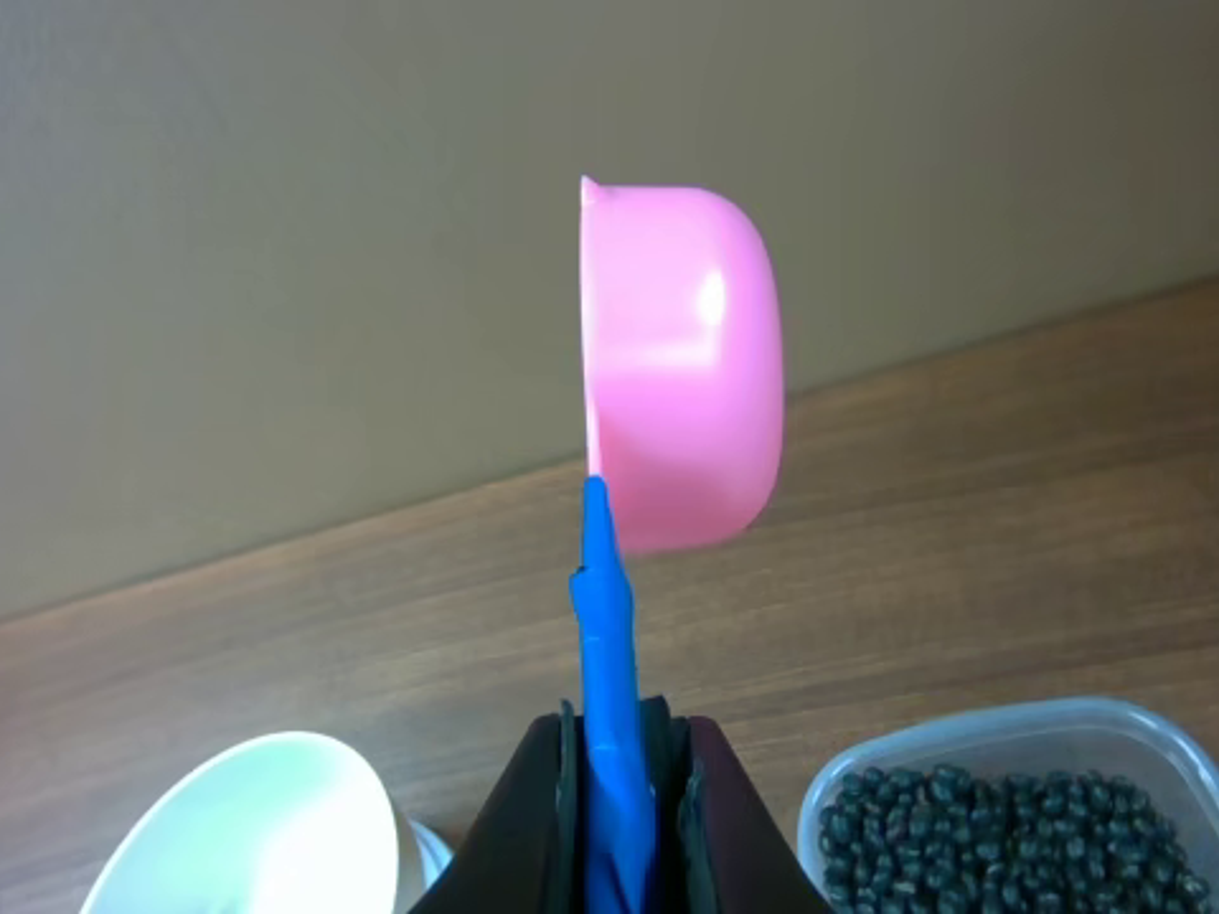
In this photo, of the bowl at (1072, 735) and the pink scoop, the one closer to the camera is the pink scoop.
The longest side of the pink scoop is approximately 6.1 cm.
The pink scoop measures 3.2 cm across.
